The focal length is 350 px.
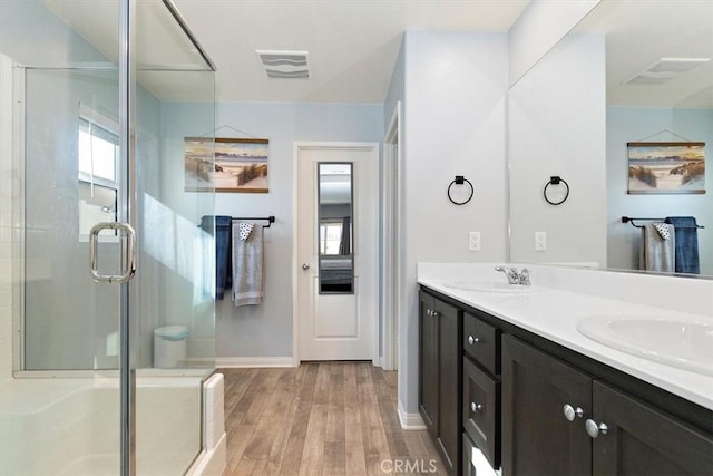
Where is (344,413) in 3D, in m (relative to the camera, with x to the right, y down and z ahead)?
(-0.08, 1.15, 2.31)

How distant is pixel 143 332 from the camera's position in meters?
1.78

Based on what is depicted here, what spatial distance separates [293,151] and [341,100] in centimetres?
62

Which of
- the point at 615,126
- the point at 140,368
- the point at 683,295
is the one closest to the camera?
the point at 683,295

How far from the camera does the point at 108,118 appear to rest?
1.47 metres

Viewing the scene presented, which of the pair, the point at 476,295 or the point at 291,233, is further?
the point at 291,233

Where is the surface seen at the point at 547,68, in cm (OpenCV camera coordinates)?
(97, -86, 180)

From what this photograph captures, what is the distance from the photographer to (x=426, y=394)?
1.94 metres

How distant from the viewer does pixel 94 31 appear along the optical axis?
1.62 m

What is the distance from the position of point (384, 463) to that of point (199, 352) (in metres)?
1.15

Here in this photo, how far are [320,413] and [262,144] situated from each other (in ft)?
7.47

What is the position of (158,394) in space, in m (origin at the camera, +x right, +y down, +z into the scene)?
(-0.95, 0.75, 1.70)

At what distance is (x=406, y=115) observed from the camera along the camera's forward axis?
2.16 m

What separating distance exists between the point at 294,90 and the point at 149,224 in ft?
5.60

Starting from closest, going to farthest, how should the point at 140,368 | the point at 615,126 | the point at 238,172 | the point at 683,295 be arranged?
the point at 683,295, the point at 615,126, the point at 140,368, the point at 238,172

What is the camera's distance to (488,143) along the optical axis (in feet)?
7.14

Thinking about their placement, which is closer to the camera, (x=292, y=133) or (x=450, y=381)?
(x=450, y=381)

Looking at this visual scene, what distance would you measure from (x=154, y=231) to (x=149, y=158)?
42 centimetres

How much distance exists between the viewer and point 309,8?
196cm

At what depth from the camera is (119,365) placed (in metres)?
1.43

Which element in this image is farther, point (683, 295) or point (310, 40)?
point (310, 40)

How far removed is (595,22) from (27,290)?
2.66 m

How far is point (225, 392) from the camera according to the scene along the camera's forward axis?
2.64m
